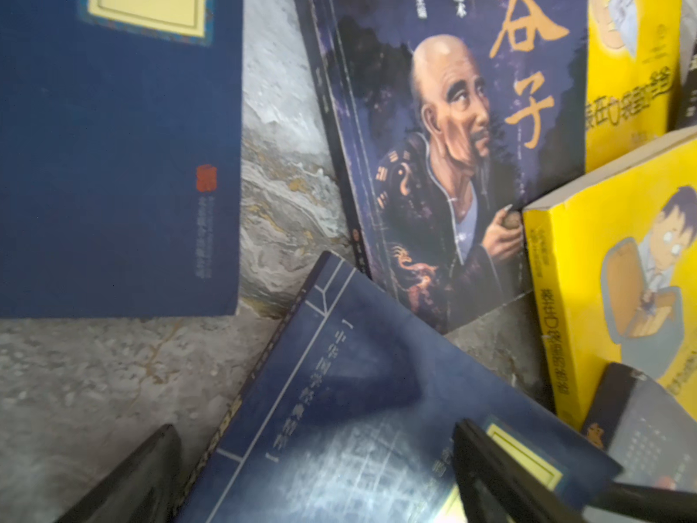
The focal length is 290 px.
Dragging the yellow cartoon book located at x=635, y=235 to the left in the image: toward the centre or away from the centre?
Toward the centre.
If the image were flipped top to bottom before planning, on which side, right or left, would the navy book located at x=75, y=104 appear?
Left.
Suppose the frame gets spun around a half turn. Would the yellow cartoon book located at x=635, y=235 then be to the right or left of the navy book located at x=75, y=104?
Left.
